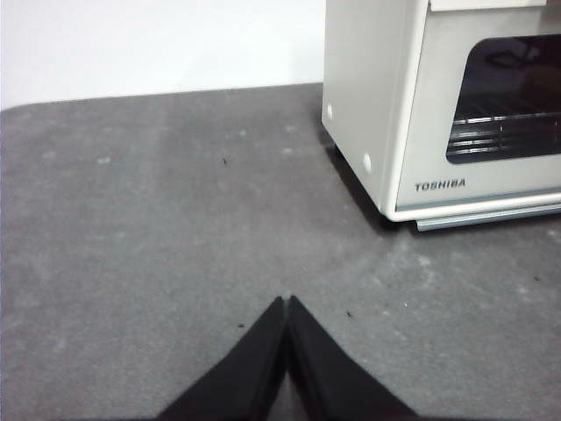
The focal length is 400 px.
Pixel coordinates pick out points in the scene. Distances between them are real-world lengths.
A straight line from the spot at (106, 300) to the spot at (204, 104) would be 17 in long.
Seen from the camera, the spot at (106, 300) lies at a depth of 11 in.
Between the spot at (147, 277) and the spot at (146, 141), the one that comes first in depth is the spot at (147, 277).
